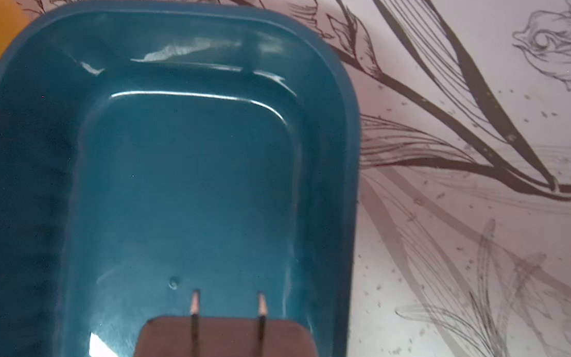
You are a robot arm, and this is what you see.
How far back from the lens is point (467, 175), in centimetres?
22.0 cm.
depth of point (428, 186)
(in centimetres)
21.8 cm.
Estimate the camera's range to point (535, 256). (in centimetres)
21.8 cm.
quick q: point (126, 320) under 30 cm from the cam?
Yes.
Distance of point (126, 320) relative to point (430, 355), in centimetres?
17.4 cm.
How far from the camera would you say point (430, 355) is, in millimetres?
206 mm.
